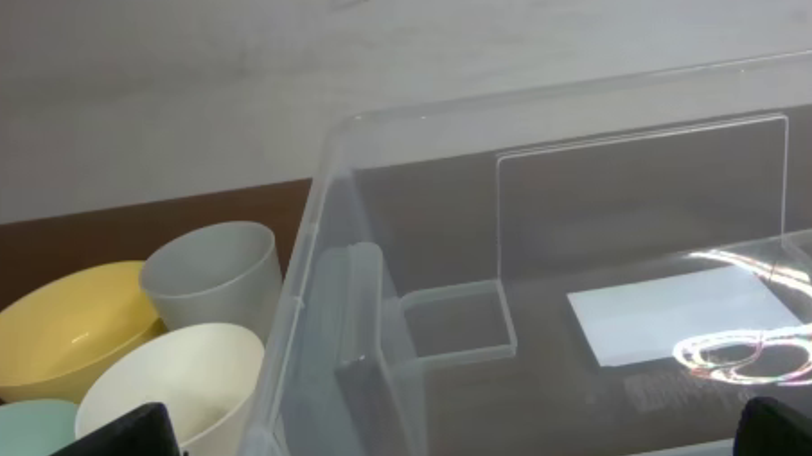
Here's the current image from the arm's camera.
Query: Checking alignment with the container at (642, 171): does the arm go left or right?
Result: right
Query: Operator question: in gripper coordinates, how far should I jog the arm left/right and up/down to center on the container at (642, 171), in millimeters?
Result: right by 113 mm, then down by 61 mm
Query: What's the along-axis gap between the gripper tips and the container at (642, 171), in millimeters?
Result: 280 mm
